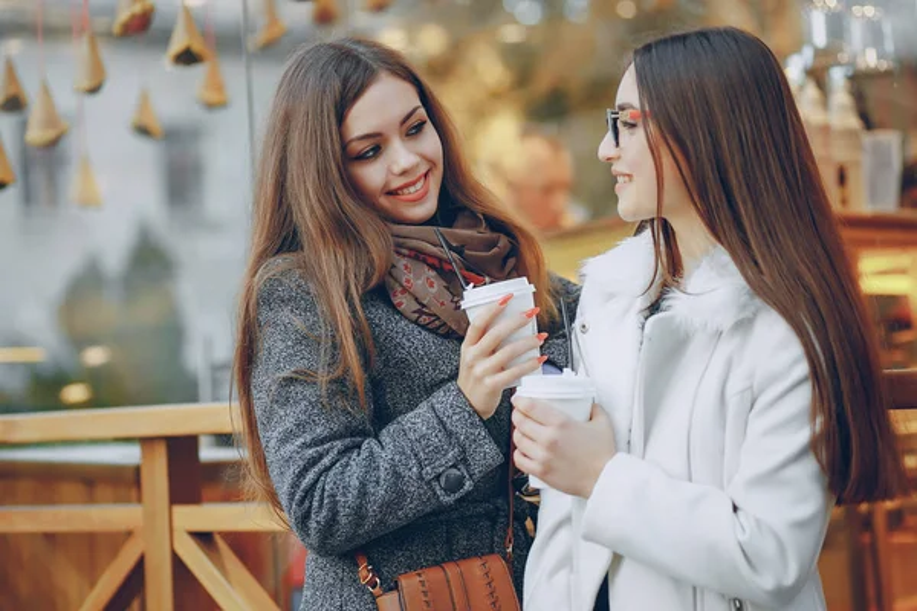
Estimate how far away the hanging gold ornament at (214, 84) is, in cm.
430.9
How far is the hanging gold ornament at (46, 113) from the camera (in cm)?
395.5
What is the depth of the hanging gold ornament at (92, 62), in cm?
392.6
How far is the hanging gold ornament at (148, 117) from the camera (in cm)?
443.0
